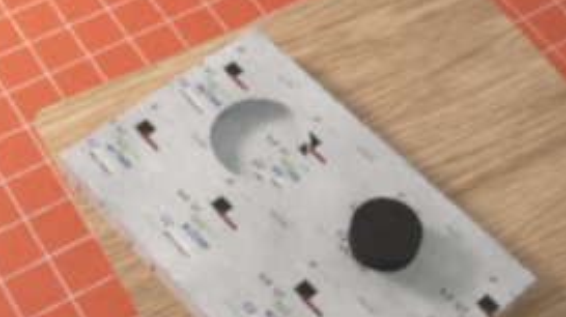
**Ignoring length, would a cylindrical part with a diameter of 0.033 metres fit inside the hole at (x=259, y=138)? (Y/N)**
Y

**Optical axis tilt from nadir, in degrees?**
34°

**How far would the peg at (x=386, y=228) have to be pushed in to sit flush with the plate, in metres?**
0.012 metres

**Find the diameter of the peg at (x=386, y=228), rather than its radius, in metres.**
0.036 metres

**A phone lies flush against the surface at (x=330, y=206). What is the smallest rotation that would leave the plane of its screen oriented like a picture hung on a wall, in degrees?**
90°

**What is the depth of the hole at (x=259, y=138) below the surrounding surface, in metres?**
0.009 metres

